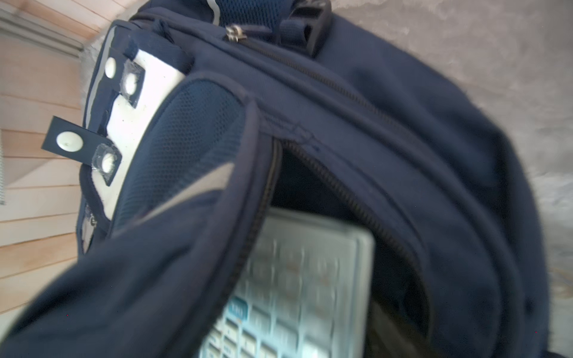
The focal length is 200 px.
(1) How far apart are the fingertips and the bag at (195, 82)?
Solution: 103 mm
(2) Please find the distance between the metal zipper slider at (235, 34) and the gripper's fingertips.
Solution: 126 mm
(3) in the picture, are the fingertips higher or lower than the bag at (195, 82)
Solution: lower
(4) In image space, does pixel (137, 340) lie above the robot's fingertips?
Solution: no
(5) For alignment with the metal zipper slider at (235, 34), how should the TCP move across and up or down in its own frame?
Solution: left by 19 mm; up by 103 mm
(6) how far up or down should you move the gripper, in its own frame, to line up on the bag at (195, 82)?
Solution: up by 81 mm
